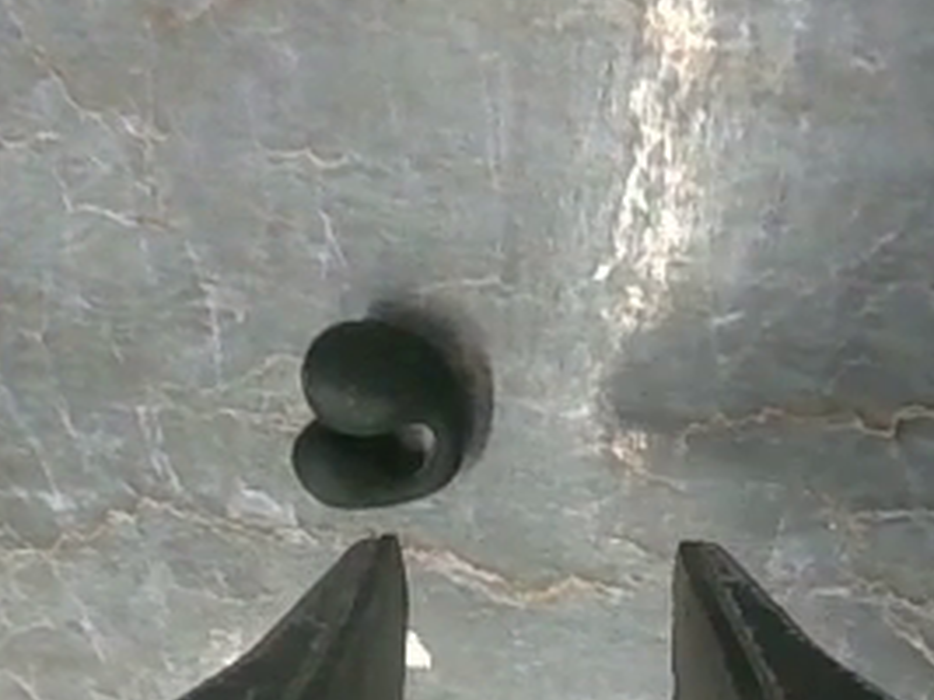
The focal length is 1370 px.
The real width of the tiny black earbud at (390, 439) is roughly 0.021 m.
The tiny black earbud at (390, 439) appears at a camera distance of 0.178 m.
